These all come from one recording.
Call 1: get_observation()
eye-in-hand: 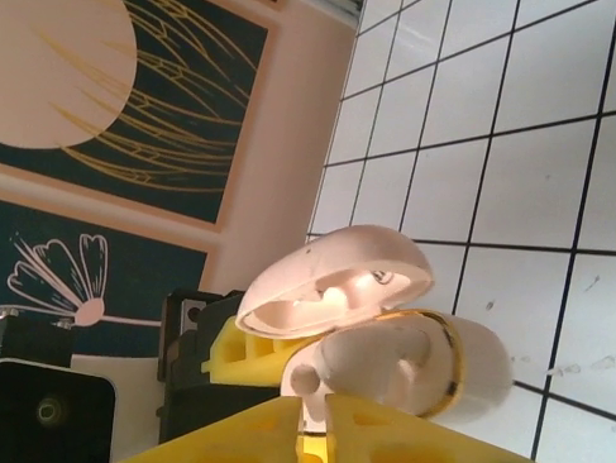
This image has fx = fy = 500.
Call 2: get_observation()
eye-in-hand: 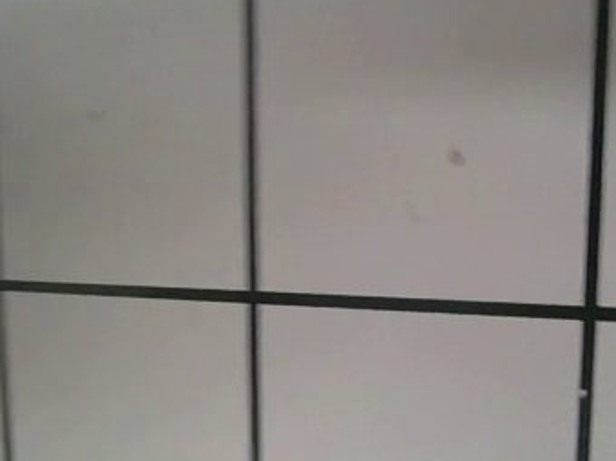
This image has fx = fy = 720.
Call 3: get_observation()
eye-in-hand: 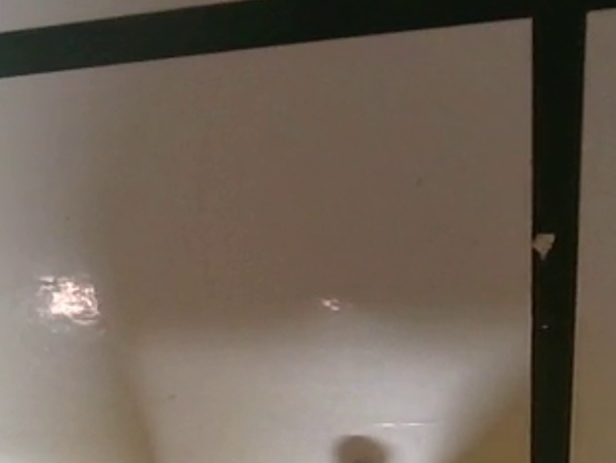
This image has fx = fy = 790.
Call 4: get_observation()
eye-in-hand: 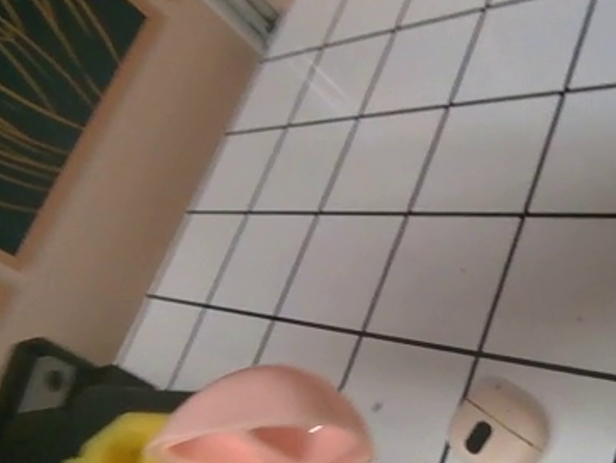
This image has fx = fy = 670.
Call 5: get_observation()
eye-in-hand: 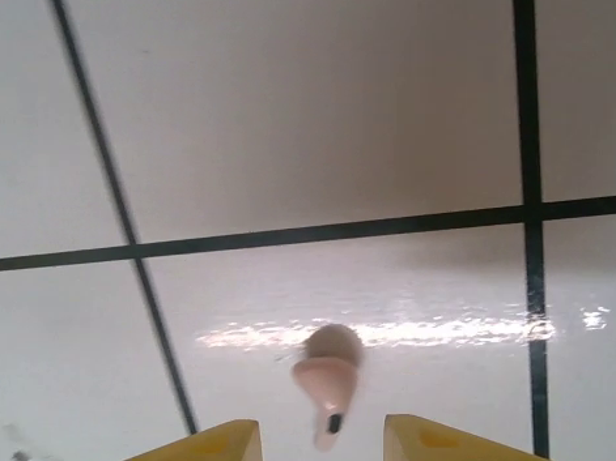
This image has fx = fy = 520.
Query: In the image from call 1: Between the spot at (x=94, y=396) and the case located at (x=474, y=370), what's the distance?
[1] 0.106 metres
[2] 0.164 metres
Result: [1]
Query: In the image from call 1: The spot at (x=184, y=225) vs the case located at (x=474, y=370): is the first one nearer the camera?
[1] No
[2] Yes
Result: [1]
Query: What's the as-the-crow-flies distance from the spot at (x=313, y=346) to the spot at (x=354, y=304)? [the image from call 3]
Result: 0.007 metres
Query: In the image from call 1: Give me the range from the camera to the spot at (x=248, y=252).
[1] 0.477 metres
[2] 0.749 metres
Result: [2]
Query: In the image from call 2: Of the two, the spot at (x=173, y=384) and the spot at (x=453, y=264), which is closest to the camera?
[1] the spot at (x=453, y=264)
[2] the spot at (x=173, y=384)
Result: [1]
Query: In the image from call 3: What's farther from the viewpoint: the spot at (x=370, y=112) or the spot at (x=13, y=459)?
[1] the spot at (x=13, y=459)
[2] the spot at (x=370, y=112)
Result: [1]
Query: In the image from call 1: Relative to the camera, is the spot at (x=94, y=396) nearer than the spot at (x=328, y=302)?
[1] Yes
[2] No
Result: [2]
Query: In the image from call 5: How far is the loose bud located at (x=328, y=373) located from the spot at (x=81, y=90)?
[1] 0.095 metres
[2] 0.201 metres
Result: [1]
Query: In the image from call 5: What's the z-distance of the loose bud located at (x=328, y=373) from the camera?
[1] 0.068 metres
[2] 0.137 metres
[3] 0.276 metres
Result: [2]
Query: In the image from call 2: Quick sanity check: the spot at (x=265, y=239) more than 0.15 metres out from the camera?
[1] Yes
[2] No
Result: [1]
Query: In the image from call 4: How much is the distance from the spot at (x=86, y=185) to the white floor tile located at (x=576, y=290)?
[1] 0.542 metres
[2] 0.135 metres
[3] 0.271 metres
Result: [1]
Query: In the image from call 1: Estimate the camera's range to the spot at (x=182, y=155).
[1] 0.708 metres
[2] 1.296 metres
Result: [1]
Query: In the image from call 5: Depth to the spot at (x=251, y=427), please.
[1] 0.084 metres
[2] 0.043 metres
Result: [1]
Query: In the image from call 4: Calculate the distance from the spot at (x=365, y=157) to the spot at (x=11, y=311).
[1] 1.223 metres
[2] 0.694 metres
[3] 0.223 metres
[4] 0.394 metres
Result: [4]
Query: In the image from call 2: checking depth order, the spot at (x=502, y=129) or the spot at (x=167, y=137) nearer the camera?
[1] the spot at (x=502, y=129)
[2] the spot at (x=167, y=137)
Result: [1]
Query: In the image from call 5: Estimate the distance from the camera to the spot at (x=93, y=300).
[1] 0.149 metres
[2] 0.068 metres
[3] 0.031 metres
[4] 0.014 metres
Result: [1]
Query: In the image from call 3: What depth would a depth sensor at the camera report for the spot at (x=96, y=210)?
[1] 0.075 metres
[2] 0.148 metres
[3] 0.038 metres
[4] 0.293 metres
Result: [1]
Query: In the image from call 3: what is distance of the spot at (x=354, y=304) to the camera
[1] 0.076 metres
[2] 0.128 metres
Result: [1]
